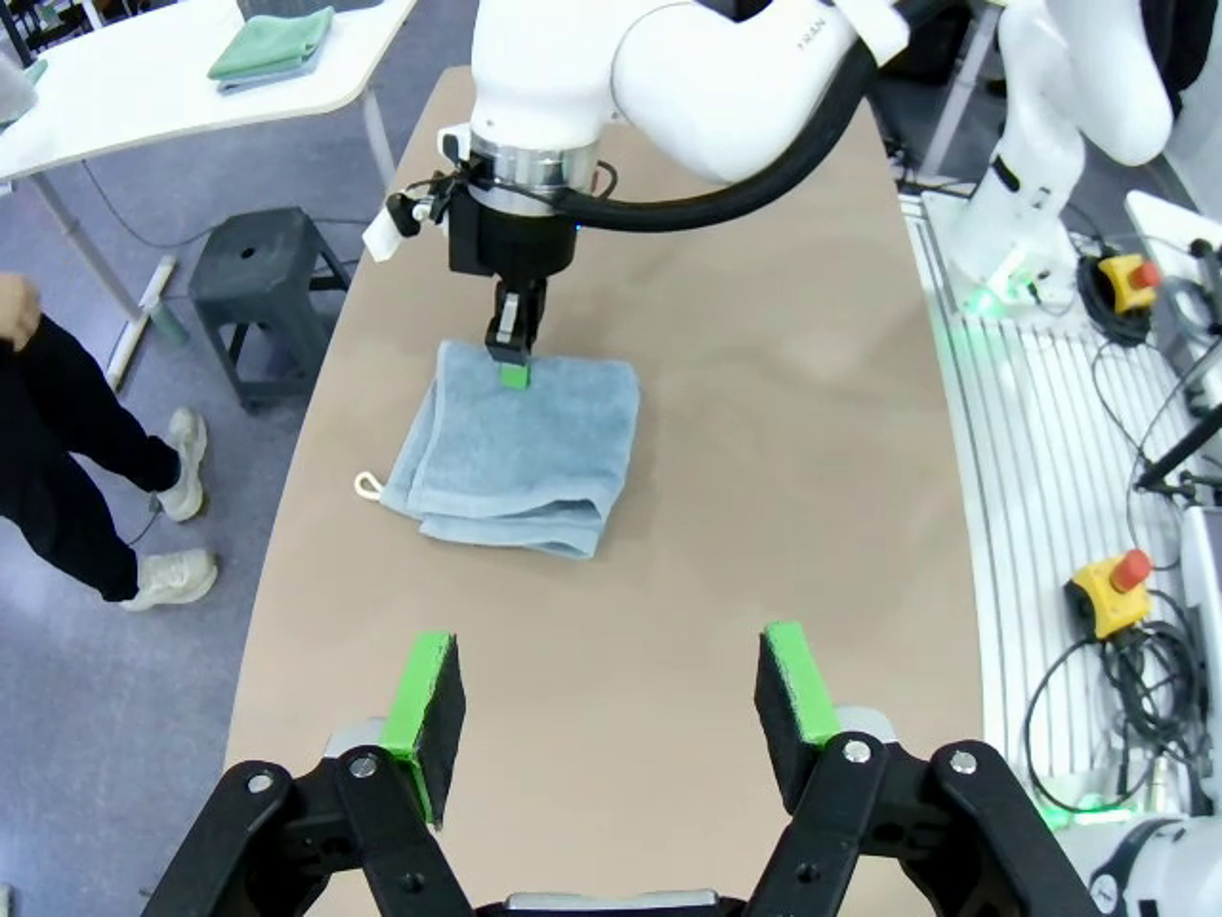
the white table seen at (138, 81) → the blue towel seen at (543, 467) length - 117cm
